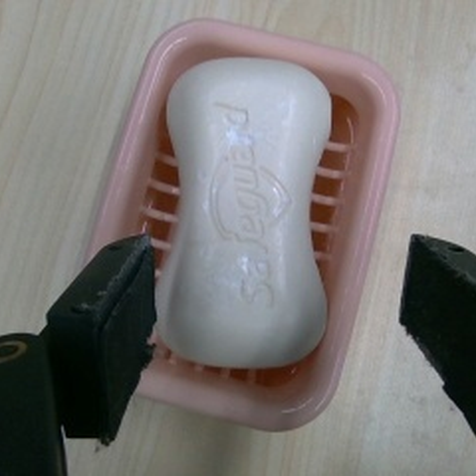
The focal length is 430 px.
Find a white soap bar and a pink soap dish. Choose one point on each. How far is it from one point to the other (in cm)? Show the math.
White soap bar: pixel (240, 290), depth ≈ 11.6 cm
Pink soap dish: pixel (272, 399), depth ≈ 13.1 cm
Offset in the image plane ≈ 3.6 cm
Depth offset = 13.1 − 11.6 = 1.5 cm
Distance = √(offset in the image plane² + depth offset²) = √(3.6² + 1.5²) = 3.9 cm
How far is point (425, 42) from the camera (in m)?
0.17
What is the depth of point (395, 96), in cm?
13.7
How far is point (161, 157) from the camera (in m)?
0.15
